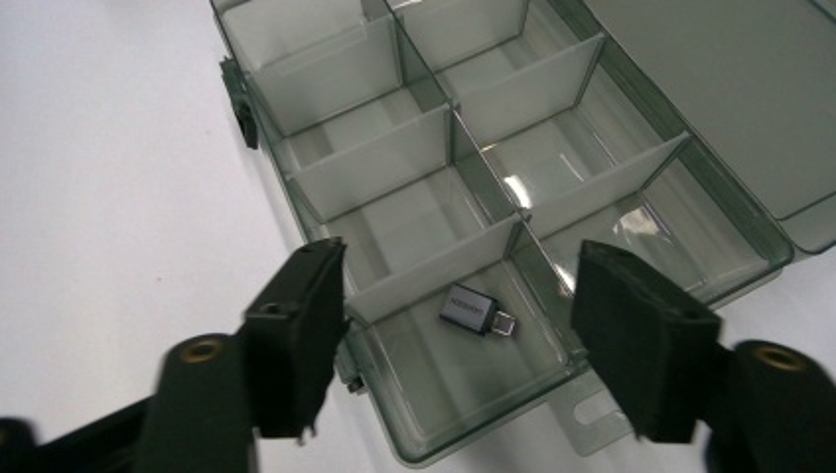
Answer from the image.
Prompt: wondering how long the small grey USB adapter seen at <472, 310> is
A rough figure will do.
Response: 3 centimeters.

